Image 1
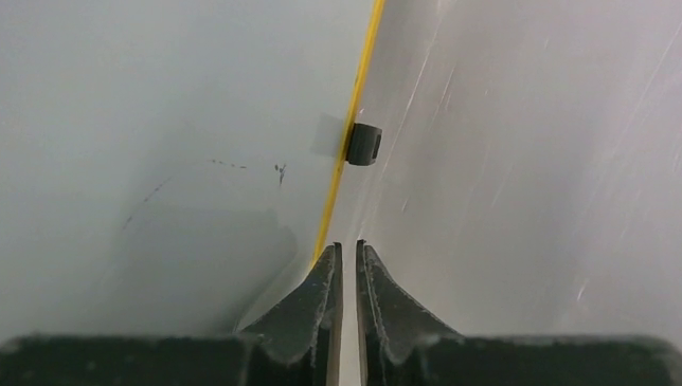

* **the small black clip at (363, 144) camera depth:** 5.9 inches
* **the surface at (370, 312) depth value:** 3.6 inches
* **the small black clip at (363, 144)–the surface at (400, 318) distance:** 3.0 inches
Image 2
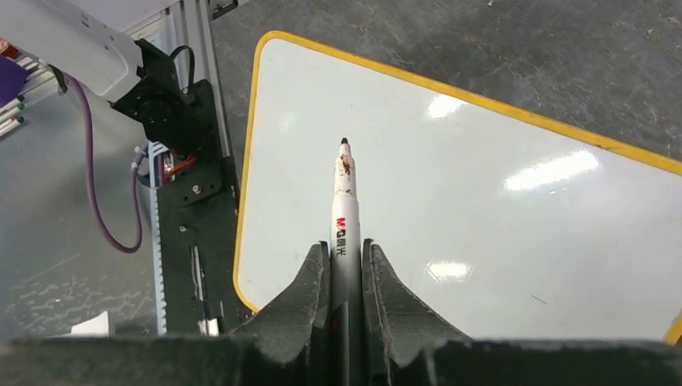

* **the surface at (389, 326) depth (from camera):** 3.2 inches
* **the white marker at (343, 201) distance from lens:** 6.0 inches
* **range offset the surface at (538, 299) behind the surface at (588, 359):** 9.9 inches
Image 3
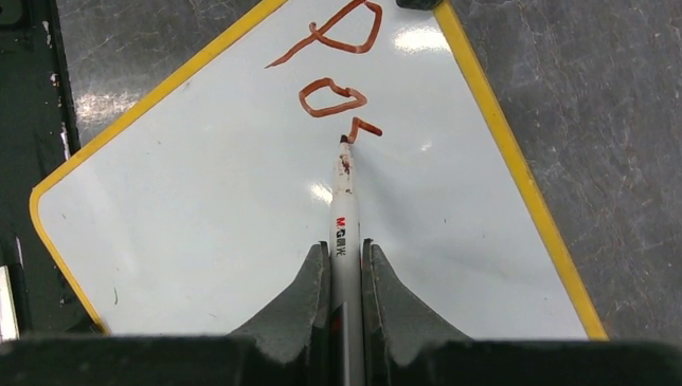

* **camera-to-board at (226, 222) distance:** 8.8 inches
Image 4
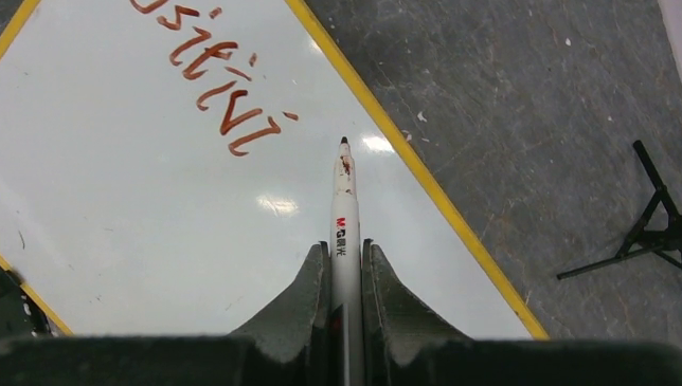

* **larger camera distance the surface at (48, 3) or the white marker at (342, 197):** the surface at (48, 3)
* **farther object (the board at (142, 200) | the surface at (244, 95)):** the board at (142, 200)
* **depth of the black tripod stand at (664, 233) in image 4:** 17.6 inches
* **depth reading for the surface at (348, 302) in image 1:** 3.7 inches
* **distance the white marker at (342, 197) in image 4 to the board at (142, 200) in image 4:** 6.3 inches
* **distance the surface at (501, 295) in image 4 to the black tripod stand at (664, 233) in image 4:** 12.9 inches
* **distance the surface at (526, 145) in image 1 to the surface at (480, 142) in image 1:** 0.6 inches
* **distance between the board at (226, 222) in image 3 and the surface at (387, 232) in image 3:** 3.3 inches
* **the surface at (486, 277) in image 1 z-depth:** 5.4 inches
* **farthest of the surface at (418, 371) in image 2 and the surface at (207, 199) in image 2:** the surface at (207, 199) in image 2
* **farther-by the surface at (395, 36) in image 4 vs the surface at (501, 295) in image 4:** 8.4 inches
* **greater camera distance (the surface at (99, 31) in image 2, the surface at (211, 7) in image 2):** the surface at (211, 7) in image 2
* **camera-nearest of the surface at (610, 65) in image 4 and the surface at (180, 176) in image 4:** the surface at (180, 176) in image 4
